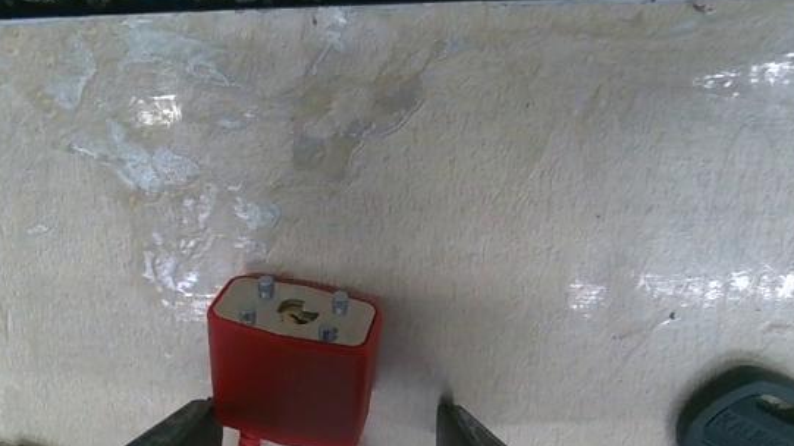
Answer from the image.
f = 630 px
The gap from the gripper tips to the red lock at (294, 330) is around 3 cm.
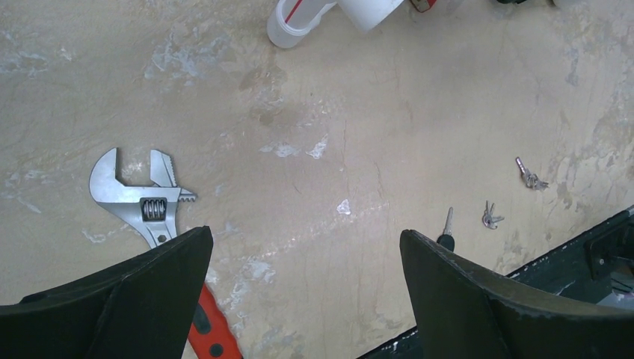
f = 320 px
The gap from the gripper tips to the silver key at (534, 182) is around 45 cm.
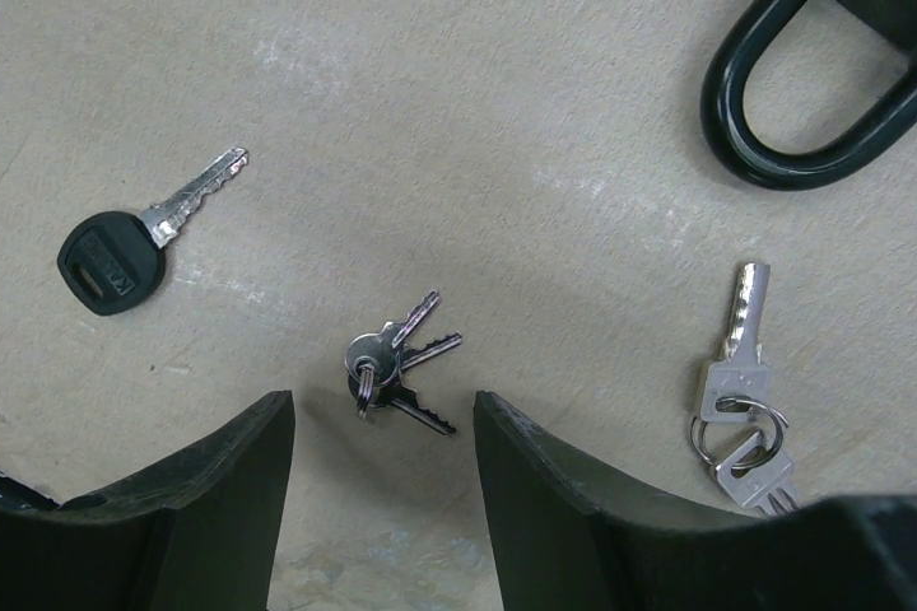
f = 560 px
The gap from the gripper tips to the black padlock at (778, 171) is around 11 cm.
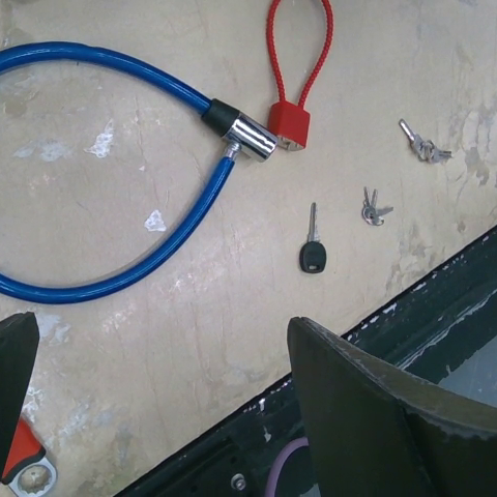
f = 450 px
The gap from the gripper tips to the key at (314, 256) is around 28 cm.
